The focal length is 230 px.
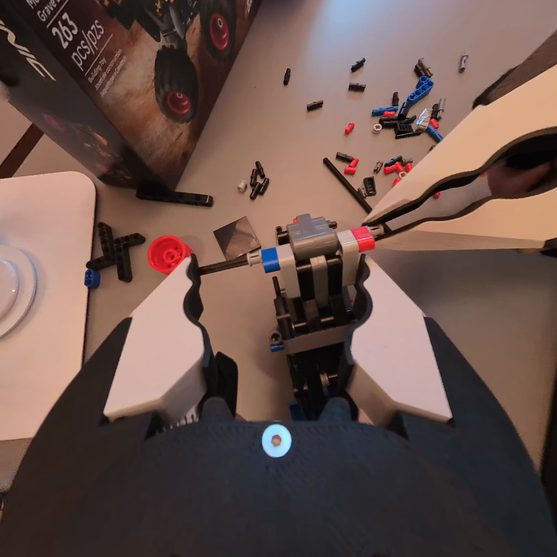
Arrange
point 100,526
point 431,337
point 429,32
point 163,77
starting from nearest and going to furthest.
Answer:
point 100,526
point 431,337
point 163,77
point 429,32

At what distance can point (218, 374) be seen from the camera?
0.341ft

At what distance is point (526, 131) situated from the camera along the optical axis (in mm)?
89

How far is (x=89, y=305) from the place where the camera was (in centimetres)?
19.8

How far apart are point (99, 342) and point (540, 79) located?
29.3 cm

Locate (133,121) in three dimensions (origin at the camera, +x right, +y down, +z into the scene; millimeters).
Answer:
(-97, -105, 156)

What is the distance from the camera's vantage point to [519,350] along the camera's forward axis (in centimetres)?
17.7

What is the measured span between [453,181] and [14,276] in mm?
313

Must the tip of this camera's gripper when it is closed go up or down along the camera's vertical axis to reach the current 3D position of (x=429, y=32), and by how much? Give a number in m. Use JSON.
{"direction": "up", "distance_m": 0.245}

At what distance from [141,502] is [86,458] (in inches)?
0.75

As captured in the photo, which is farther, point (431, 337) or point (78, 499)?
point (431, 337)

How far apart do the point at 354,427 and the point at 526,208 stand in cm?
10.8

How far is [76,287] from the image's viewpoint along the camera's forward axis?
198 mm

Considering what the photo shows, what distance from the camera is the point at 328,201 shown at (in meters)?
0.211

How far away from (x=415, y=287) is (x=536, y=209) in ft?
0.351

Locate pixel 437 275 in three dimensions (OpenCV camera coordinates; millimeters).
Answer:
(131, -3, 192)

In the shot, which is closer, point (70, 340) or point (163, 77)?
point (163, 77)

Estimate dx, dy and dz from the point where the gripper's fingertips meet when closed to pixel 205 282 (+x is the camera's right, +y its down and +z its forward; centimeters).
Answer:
(-6.2, 1.9, 4.7)

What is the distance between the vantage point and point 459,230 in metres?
0.101

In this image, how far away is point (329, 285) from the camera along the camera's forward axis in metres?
0.130

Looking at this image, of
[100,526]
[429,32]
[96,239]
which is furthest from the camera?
[429,32]

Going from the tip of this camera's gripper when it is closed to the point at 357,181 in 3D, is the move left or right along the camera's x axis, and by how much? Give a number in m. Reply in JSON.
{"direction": "right", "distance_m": 0.073}

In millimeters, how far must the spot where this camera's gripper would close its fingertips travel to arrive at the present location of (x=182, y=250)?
89

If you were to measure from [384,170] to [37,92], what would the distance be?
0.803 feet

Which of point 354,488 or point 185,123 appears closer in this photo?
point 354,488

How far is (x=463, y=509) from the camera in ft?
0.132

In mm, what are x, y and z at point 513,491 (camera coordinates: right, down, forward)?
(46, 41, 45)
